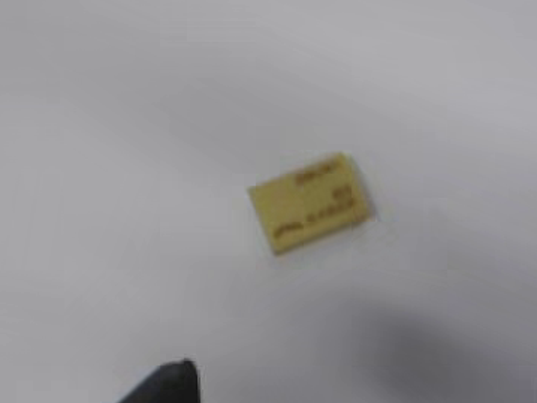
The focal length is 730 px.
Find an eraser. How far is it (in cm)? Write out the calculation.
Position in the image: (310, 204)
Edge pixels: (259, 224), (363, 182)
Span in pixels = sqrt((363 - 259)**2 + (224 - 182)**2) = 112 px
Physical span ~ 3.4 cm
Depth = focal length * physical span / span in pixels = 730 * 3.4 / 112 = 22.2 cm
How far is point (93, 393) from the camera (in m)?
0.215
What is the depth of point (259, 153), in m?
0.229
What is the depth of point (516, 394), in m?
0.221
